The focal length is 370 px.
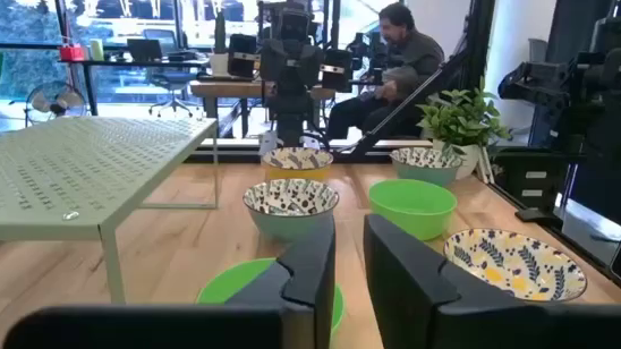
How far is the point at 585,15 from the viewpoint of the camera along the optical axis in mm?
2259

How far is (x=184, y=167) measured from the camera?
72.3 cm

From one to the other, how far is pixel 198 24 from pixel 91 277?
11.344 ft

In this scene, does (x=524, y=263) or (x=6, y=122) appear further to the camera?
(x=6, y=122)

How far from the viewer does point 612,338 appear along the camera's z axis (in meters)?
0.035

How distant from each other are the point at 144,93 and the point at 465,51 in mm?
3397

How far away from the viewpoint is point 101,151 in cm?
36.5

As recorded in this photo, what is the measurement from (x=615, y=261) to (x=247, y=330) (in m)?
0.506

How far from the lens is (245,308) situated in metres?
0.036

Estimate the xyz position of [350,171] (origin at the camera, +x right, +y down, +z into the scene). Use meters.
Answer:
(0.079, -0.006, 0.720)

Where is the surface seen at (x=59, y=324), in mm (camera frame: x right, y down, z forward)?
(-24, 15, 36)

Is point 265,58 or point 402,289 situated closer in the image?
point 402,289

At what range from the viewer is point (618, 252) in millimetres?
395

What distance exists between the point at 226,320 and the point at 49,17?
4337 mm

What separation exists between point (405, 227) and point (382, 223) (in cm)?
38.5

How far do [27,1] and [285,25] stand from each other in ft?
12.962

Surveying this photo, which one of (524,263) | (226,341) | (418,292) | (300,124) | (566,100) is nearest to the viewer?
(226,341)

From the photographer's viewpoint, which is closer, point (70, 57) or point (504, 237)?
point (504, 237)

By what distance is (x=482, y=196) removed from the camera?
62.0 cm

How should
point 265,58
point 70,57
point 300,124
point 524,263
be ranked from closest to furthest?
point 524,263, point 265,58, point 300,124, point 70,57

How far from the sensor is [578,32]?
2315mm

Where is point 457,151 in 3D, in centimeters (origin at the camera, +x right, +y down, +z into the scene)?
(26.5, -4.2, 65.6)

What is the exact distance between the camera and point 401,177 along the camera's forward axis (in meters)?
0.634
